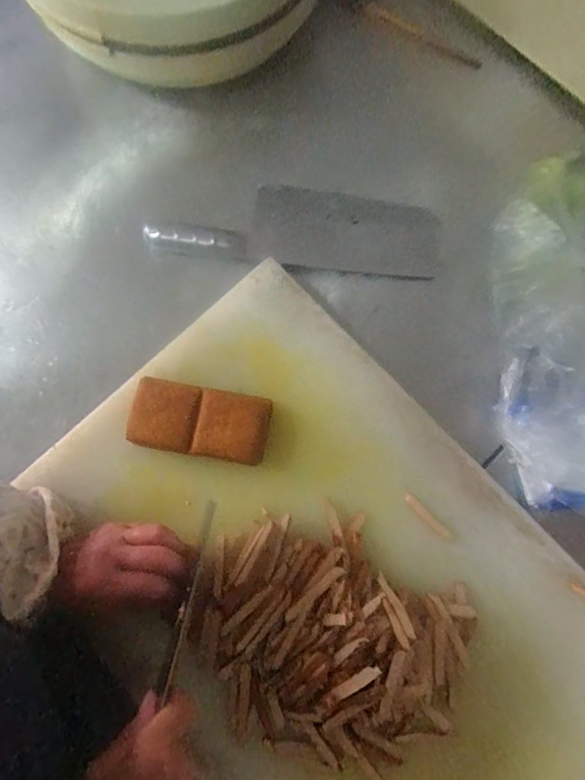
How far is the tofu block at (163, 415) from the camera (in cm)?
40.7
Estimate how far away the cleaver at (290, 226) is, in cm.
46.8
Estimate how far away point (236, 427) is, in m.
0.394
